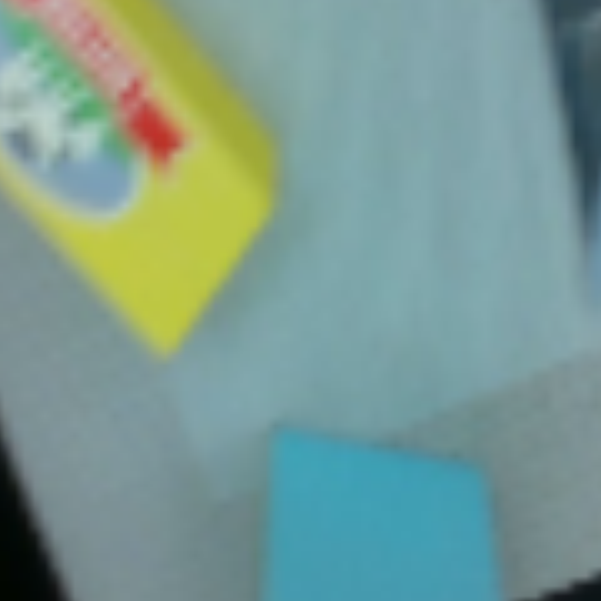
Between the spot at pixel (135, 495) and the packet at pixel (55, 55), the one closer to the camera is the packet at pixel (55, 55).
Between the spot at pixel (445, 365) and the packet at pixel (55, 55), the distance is 9.4 cm.
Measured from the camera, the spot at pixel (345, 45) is 23.1 cm away.
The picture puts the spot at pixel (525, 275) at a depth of 24.7 cm.
